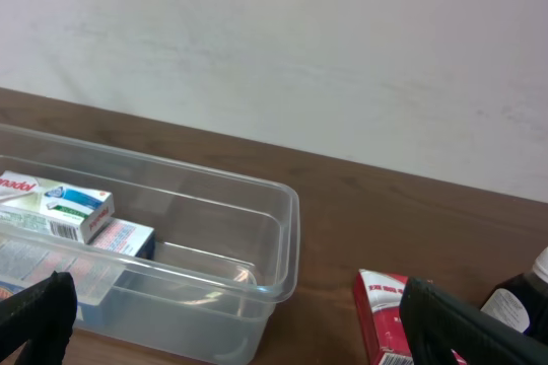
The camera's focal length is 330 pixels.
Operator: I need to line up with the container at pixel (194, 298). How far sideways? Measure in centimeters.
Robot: It comes to 2.9 centimeters left.
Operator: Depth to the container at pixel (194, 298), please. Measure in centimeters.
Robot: It's roughly 21.4 centimeters from the lens.
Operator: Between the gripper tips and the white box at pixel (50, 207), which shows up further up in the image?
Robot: The white box at pixel (50, 207) is further up in the image.
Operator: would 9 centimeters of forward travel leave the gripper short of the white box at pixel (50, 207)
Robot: Yes.
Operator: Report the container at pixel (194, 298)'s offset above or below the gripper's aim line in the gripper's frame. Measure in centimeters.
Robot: It's 8.8 centimeters down in the gripper's frame.
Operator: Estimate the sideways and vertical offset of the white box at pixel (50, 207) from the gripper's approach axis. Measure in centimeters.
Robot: The gripper should go 16.5 centimeters left and 6.9 centimeters down.
